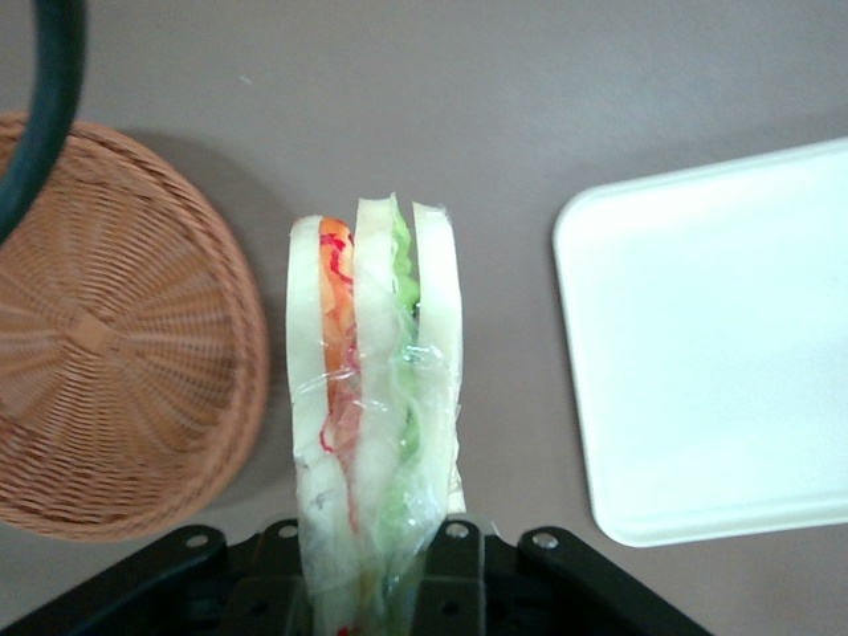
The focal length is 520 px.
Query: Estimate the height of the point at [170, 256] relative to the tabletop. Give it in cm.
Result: 1.8
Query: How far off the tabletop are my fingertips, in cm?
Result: 21.7
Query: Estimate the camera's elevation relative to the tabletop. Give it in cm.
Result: 36.6
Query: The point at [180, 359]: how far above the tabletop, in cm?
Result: 1.8
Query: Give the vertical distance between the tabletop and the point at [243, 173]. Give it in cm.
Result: 0.0
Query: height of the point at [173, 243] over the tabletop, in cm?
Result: 1.7
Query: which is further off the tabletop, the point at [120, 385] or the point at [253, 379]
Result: point at [253, 379]
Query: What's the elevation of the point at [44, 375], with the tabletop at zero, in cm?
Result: 1.6
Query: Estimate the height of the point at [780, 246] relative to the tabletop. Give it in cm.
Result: 0.0
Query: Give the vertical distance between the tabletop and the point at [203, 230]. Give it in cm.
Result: 6.1
